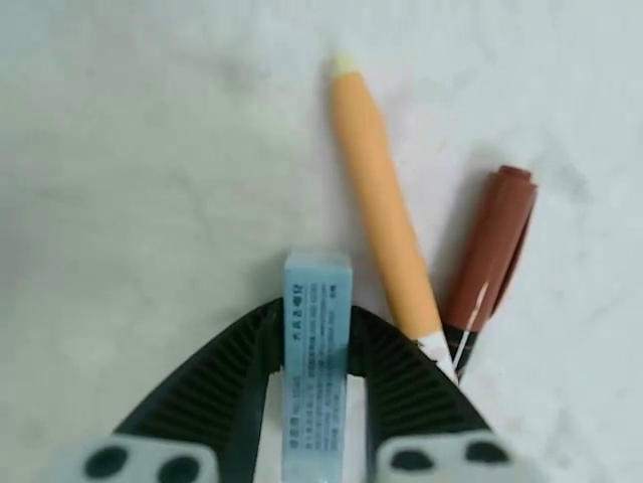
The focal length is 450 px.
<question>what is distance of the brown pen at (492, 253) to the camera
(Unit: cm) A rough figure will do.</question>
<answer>The brown pen at (492, 253) lies at roughly 13 cm from the camera.</answer>
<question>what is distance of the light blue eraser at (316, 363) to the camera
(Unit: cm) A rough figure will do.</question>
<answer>The light blue eraser at (316, 363) lies at roughly 12 cm from the camera.</answer>
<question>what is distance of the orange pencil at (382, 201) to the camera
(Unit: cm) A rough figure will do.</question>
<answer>The orange pencil at (382, 201) lies at roughly 12 cm from the camera.</answer>
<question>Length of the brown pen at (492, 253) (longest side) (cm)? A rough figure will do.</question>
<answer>The actual length of the brown pen at (492, 253) is close to 6 cm.</answer>
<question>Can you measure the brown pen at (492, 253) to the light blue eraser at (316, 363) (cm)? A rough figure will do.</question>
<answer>The 3D distance between the brown pen at (492, 253) and the light blue eraser at (316, 363) comes to 6 cm.</answer>
